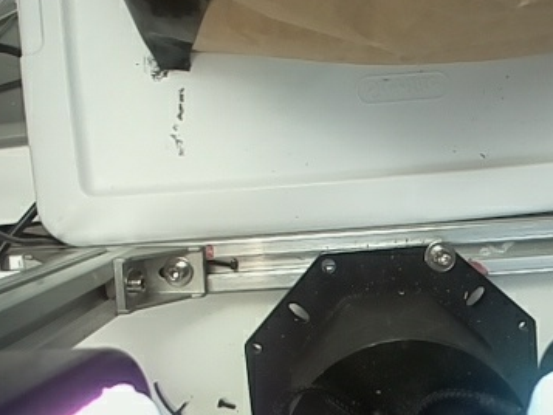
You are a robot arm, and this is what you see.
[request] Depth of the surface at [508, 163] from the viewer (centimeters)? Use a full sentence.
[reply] From the viewpoint of this photo, the surface at [508, 163] is 26.2 centimeters away.
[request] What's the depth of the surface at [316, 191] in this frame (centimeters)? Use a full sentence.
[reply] In camera coordinates, the surface at [316, 191] has a depth of 27.5 centimeters.
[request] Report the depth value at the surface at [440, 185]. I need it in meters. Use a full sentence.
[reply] In camera coordinates, the surface at [440, 185] has a depth of 0.265 meters.
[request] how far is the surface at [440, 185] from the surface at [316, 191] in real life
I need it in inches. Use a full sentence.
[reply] From the surface at [316, 191] to the surface at [440, 185] it is 2.6 inches.
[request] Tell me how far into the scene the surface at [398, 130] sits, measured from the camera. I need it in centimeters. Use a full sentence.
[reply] Relative to the camera, the surface at [398, 130] sits at a depth of 26.9 centimeters.
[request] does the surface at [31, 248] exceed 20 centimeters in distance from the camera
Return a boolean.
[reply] true
